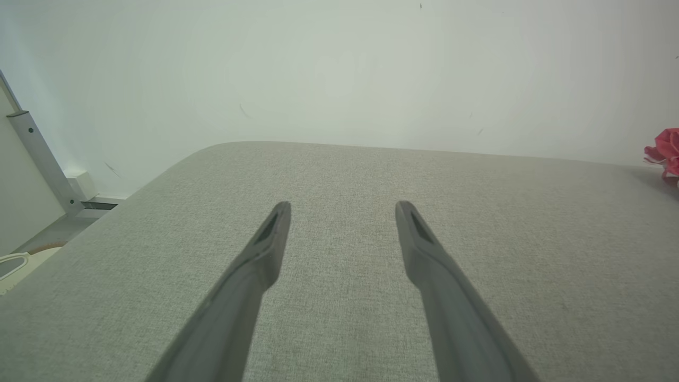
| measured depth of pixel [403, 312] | 20.2 cm |
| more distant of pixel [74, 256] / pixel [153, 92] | Pixel [153, 92] |
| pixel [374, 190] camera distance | 33.5 cm |
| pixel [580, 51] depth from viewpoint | 51.9 cm |
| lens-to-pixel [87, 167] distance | 77.0 cm |
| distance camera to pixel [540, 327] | 19.1 cm |
